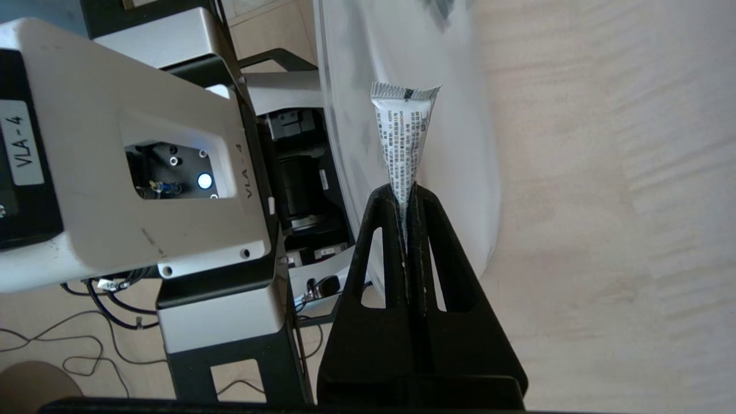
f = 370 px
Check which of point 195,363 and the bag at pixel 460,149 is farther from the camera.
Options: the bag at pixel 460,149 | point 195,363
point 195,363
Point 195,363 from the bag at pixel 460,149, distance?
Options: 38.9cm | 86.4cm | 58.0cm
38.9cm
Q: distance between point 90,109 and point 462,69?
Options: 14.0cm | 21.9cm | 9.0cm
21.9cm
distance camera point 671,115
Options: 40.5cm | 84.2cm | 19.5cm
19.5cm
Distance of point 177,332 relative to point 671,115?
Options: 49.4cm | 79.3cm
49.4cm
How far back from the lens is point 90,109?
Options: 12.4cm | 21.6cm | 4.1cm | 7.1cm
21.6cm
Figure out whether point 562,212 or point 200,35 is nearer the camera.
Options: point 562,212 | point 200,35
point 562,212
Tell me how far into the scene point 177,332 sits, measured from the camera.
Options: 90.8cm | 43.4cm
43.4cm
